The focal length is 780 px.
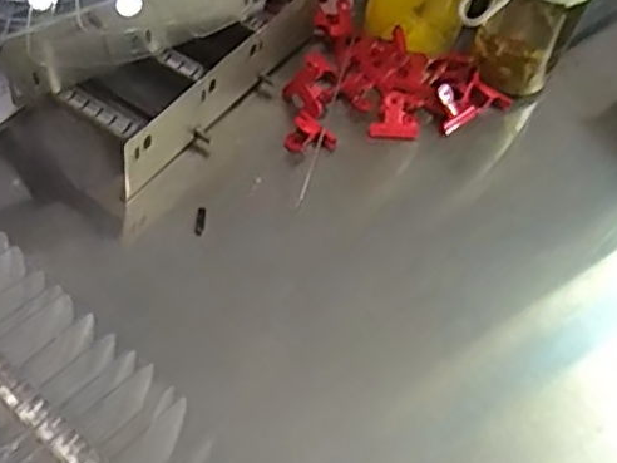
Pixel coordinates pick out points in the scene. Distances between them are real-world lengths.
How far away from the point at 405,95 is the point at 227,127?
14.8 cm

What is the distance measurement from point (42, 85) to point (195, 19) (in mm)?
122

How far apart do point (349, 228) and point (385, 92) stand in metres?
0.151

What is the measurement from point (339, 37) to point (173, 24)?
0.596 ft

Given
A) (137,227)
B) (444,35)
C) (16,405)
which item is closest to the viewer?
(16,405)

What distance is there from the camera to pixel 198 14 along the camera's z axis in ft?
1.806

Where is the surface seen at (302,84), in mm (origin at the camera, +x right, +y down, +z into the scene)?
(-5, -117, 616)

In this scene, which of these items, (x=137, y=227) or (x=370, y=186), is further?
(x=370, y=186)

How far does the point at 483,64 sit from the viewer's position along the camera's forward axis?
2.164 feet

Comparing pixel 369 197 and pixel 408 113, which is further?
pixel 369 197

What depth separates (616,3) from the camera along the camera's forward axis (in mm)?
915

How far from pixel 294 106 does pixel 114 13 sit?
18.4 centimetres

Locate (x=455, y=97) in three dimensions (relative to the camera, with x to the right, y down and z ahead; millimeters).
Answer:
(121, -111, 654)

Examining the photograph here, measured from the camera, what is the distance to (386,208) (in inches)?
29.93

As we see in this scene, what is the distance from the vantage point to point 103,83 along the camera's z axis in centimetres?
64.0

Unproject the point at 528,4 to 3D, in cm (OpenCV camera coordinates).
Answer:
(16.8, -17.5, 61.0)

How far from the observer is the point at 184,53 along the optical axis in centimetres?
57.0

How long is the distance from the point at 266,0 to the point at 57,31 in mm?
185

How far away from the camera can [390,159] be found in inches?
28.00

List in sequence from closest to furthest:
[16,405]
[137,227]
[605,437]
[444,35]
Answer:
1. [16,405]
2. [605,437]
3. [137,227]
4. [444,35]

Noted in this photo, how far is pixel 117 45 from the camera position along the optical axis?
1.689 ft

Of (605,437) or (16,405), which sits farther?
(605,437)

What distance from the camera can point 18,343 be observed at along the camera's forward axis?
472 mm
